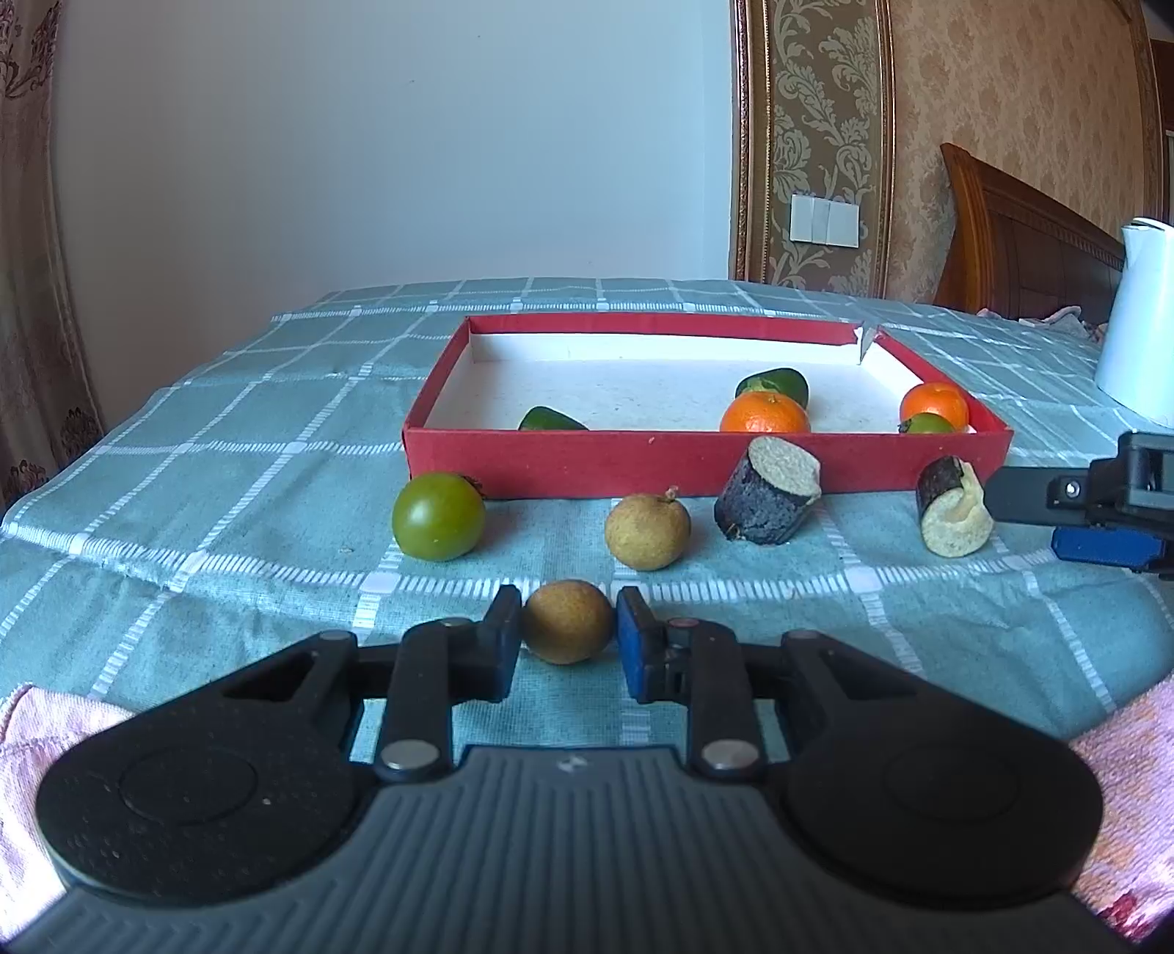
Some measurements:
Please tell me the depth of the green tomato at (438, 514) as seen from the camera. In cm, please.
18.7 cm
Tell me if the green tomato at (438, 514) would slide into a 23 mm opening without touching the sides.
no
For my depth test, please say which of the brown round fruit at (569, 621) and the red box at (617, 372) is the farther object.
the red box
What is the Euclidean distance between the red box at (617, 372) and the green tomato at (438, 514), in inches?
8.2 in
